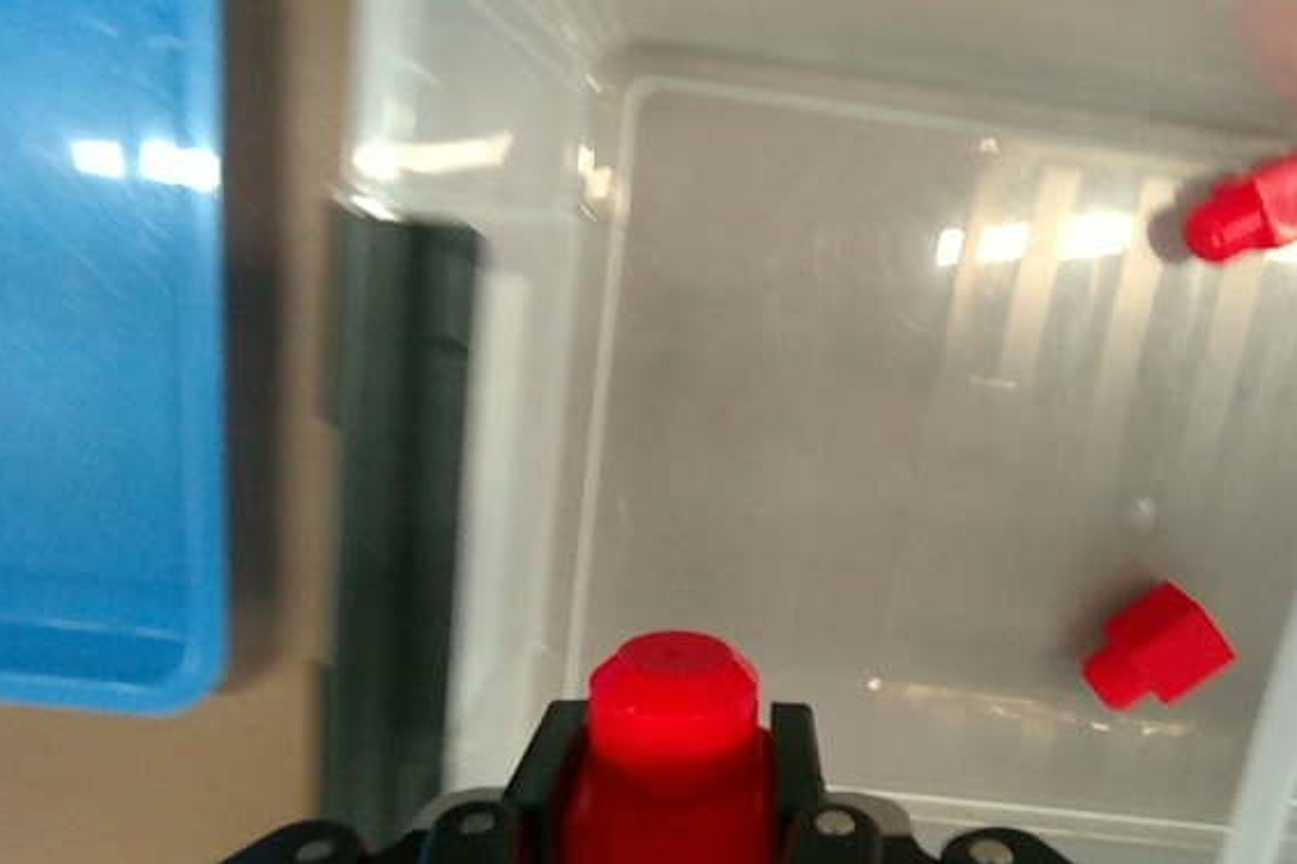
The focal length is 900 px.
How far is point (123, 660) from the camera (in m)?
0.394
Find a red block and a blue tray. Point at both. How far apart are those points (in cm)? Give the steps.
Red block: at (1169, 648), depth ≈ 37.8 cm
Blue tray: at (109, 570), depth ≈ 40.0 cm
Difference across the image ≈ 46.8 cm
Depth difference = 40.0 - 37.8 = 2.2 cm
Distance = √(difference across the image² + depth difference²) = √(46.8² + 2.2²) = 46.9 cm
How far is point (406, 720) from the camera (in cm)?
23.7
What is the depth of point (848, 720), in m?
0.419
